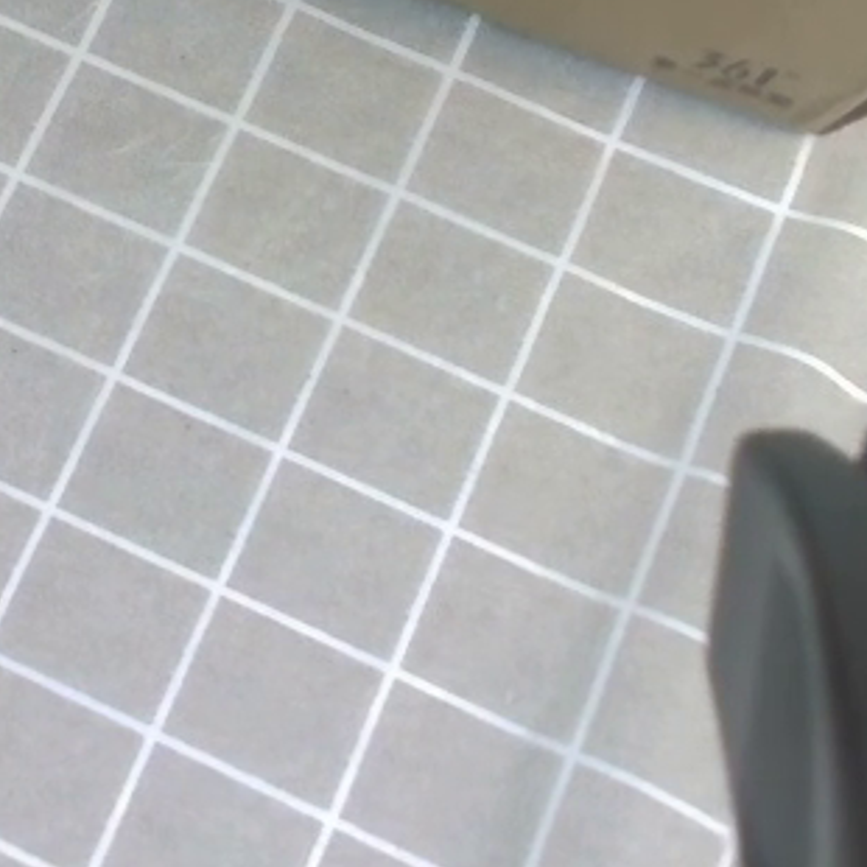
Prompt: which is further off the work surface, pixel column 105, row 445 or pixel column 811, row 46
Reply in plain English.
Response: The one that's higher is pixel column 811, row 46.

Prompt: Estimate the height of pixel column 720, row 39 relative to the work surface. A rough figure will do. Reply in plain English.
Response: Measured up from the work surface, pixel column 720, row 39 is at 4 centimetres.

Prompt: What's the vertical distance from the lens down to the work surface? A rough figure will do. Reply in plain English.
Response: The camera is 44 centimetres above the work surface.

